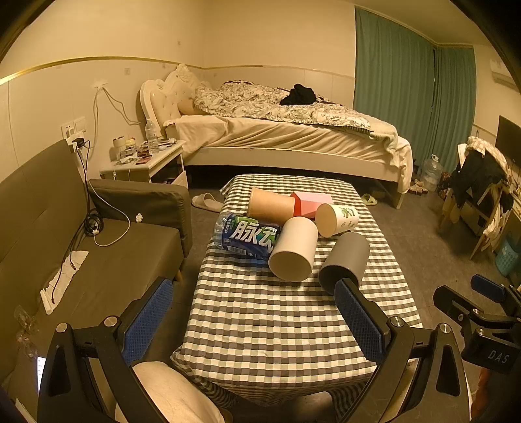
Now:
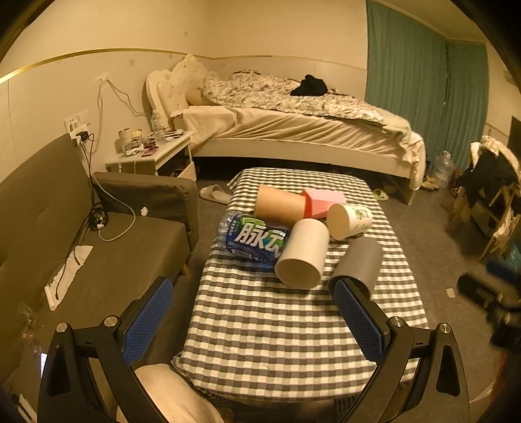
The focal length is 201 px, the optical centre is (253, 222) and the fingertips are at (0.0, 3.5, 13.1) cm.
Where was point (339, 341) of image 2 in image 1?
[332, 328]
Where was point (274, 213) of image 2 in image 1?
[266, 213]
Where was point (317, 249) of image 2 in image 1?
[307, 243]
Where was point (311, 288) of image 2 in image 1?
[303, 281]
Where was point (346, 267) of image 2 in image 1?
[334, 259]
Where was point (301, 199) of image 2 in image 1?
[291, 200]
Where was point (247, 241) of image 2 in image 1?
[242, 237]
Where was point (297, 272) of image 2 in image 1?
[289, 264]
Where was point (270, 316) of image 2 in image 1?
[265, 306]
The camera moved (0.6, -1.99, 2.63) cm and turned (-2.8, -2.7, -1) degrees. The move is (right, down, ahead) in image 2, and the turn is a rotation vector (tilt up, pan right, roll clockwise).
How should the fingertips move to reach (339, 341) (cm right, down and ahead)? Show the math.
In image 1: (332, 328)
Lens distortion: too large to triangulate
Estimated depth ≈ 22.8 cm
Right of the camera ≈ 12.1 cm
Down from the camera ≈ 16.7 cm
Offset = (right, down, depth) − fingertips = (12.1, 16.7, 22.8) − (0.0, 3.5, 13.1) = (12.1, 13.2, 9.7) cm
Is that point where the fingertips would close? no
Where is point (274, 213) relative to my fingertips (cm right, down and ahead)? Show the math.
In image 1: (266, 213)
Lens distortion: small
Corrected for the turn = (266, 213) rotated by (2.8, 2.7, 1) degrees = (276, 203)
Shift in y = 203 − 213 = -10 px
Pixels from centre = 203 − 222 = -19 px
Depth = (focal length × move down − pixels from centre × move ahead) / shift = (201 × (-1.99) − (-19) × 2.63) / (-10) = (-399.99 − (-49.97)) / (-10) = -350.02 / (-10) = 35.0 cm
Right of the camera = (x − centre x) × depth / focal length = (274 − 253) × 35.0 / 201 = 3.7 cm
Down from the camera = (y − centre y) × depth / focal length = (213 − 222) × 35.0 / 201 = -1.6 cm
Offset = (right, down, depth) − fingertips = (3.7, -1.6, 35.0) − (0.0, 3.5, 13.1) = (3.7, -5.1, 21.9) cm
Is that point where the fingertips would close? no
